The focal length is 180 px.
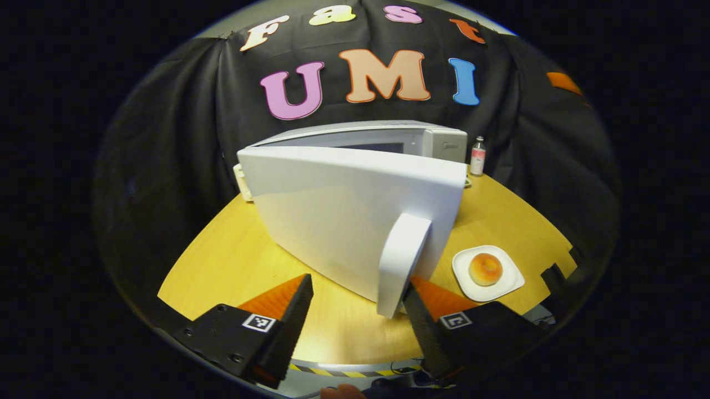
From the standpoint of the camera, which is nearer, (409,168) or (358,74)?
(409,168)

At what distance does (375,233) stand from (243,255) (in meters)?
0.349

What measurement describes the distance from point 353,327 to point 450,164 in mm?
259

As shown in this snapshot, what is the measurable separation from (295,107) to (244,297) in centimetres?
73.6

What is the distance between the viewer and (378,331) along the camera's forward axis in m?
0.185

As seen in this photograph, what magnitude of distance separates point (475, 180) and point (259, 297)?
72.3cm

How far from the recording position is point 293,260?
12.77 inches

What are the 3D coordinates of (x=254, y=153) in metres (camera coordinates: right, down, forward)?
(-0.131, -0.073, 0.196)

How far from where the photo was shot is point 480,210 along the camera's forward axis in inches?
15.63

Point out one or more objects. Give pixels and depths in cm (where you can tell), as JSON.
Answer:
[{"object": "bottle", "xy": [477, 157], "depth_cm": 53.9}, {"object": "white microwave", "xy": [388, 136], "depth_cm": 26.6}, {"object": "white plate", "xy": [507, 285]}, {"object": "doughnut", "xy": [485, 269], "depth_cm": 21.8}]

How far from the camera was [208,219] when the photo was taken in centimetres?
63.2

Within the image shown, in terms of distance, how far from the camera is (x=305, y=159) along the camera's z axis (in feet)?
0.457

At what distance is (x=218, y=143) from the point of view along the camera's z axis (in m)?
0.633

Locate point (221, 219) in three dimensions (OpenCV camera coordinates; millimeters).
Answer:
(-445, 63, 465)

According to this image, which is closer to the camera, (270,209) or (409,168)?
(409,168)

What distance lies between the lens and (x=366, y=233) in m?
0.142

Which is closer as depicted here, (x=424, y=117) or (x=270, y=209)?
(x=270, y=209)

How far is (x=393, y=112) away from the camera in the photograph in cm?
61.5
